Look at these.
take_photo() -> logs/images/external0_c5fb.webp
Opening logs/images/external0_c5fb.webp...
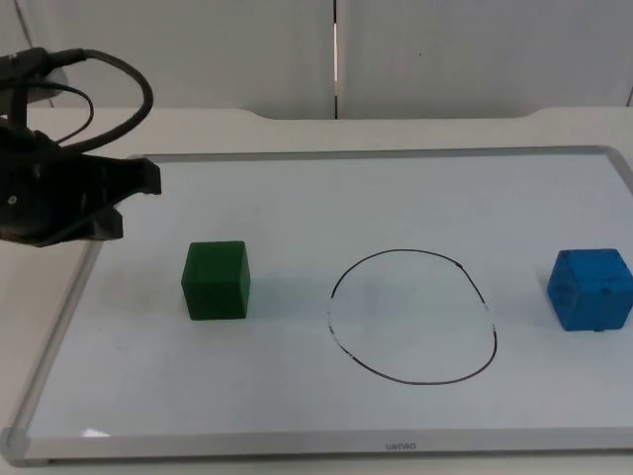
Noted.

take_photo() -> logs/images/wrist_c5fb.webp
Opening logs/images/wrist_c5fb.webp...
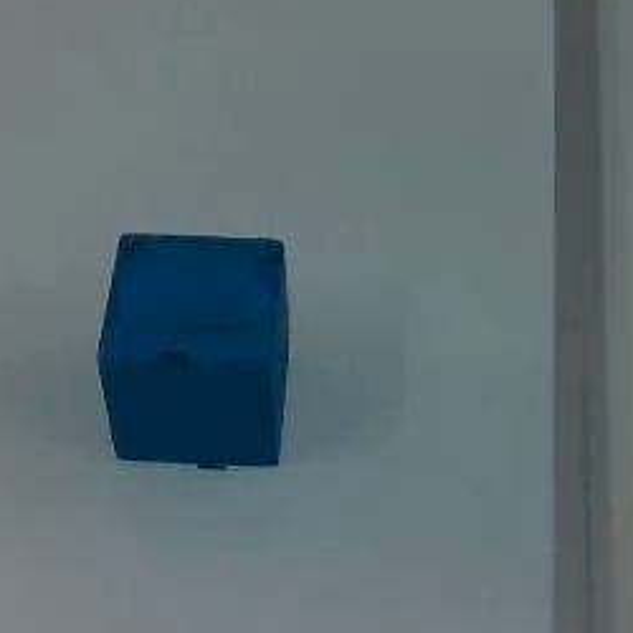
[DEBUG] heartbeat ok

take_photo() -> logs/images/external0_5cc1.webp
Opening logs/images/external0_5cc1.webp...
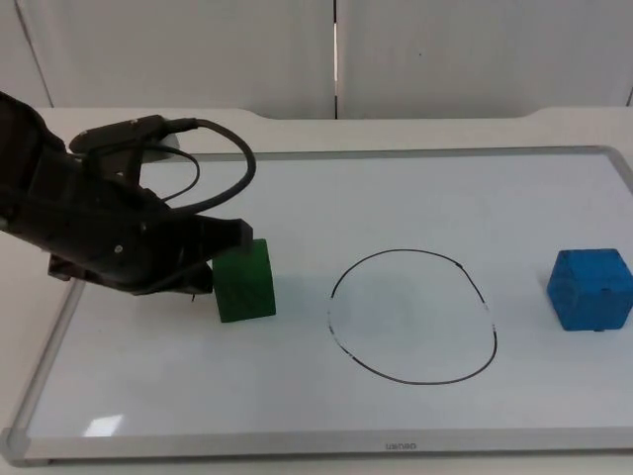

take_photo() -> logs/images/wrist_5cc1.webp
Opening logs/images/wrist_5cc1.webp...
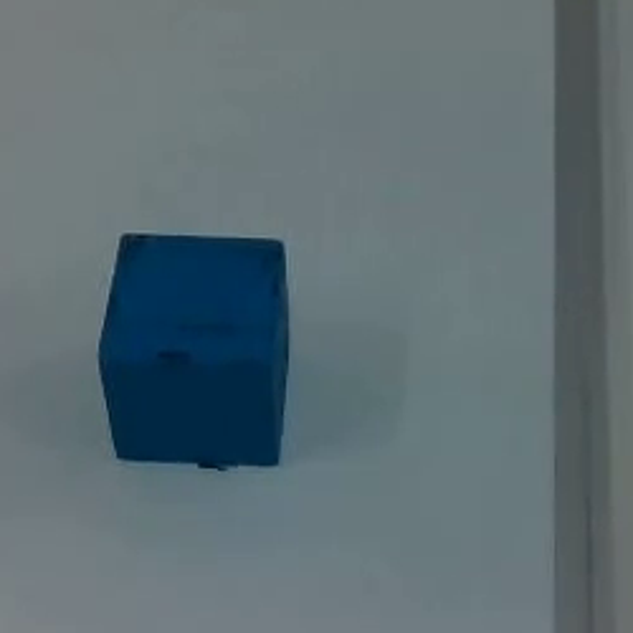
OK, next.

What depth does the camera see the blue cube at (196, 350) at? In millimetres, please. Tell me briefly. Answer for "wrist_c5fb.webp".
The depth is 426 mm.

